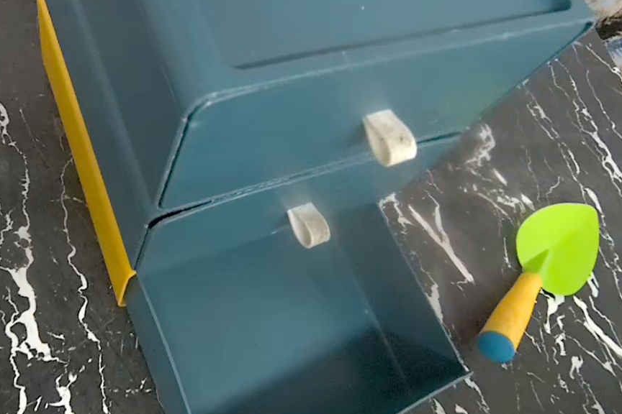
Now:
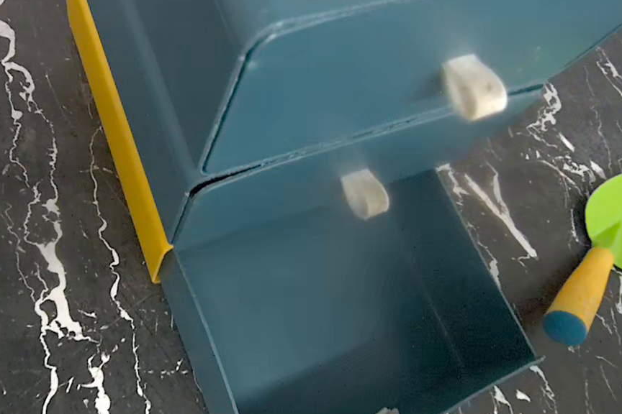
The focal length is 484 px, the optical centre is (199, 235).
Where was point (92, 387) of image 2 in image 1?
[59, 405]
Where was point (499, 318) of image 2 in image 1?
[436, 338]
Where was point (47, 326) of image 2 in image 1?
[16, 348]
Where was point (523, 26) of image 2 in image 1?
[428, 89]
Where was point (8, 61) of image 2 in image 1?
out of view
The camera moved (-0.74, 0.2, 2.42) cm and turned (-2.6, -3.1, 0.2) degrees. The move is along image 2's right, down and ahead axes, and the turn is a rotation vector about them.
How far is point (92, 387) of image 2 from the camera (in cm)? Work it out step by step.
In image 1: (59, 405)
Lens distortion: small, but non-square pixels can throw off triangulation
Depth by eye ≈ 29.0 cm
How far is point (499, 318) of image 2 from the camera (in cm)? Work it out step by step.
In image 1: (436, 338)
Lens distortion: small, but non-square pixels can throw off triangulation
Depth by eye ≈ 29.8 cm
